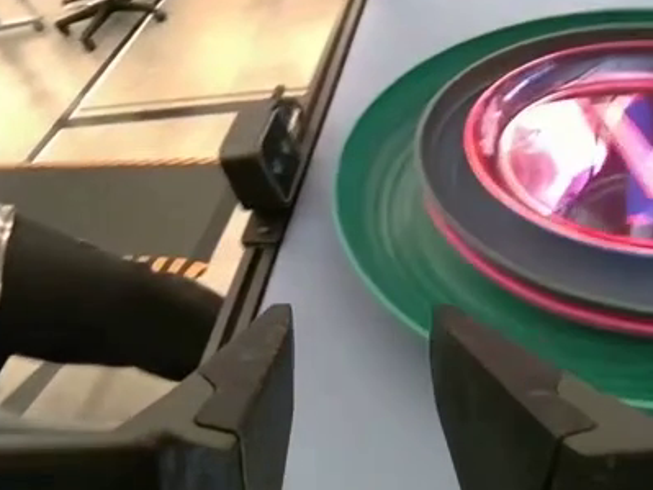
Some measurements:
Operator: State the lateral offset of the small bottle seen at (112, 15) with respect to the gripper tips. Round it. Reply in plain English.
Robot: This photo doesn't show any small bottle.
Operator: How far to the left or right of where the gripper is pointing is the large dark green plate seen at (383, 230)? Round it. Reply in plain English.
Robot: About 0.02 metres right.
